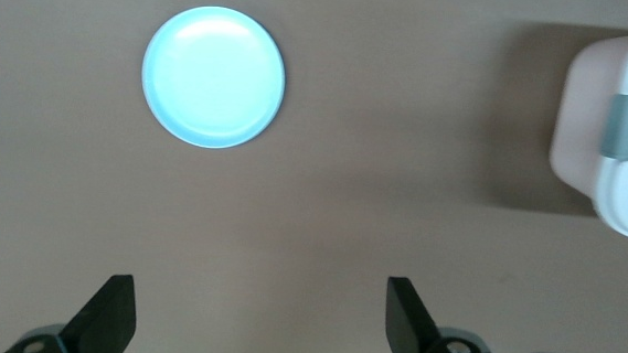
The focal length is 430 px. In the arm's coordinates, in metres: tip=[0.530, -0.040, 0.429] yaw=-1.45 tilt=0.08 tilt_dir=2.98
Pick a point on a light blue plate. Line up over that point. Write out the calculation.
Light blue plate: at (213, 65)
Spot straight below the gripper: (287, 132)
Error right in the image: about -0.097 m
Error up in the image: about 0.093 m
Image right, in the arm's axes = (cos(yaw), sin(yaw)) = (cos(-1.45), sin(-1.45)) = (0.121, -0.993)
Image up, in the arm's axes = (-sin(yaw), cos(yaw)) = (0.993, 0.121)
Move = error right * image right + error up * image up = -0.097 * (0.121, -0.993) + 0.093 * (0.993, 0.121) = (0.081, 0.108) m
New position = tip + move = (0.530, -0.040) + (0.081, 0.108) = (0.611, 0.068) m
Distance to move = sqrt(0.081^2 + 0.108^2) = 0.135 m
Lined up before moving (within 0.02 m)? 0.135 >= 0.02, so no
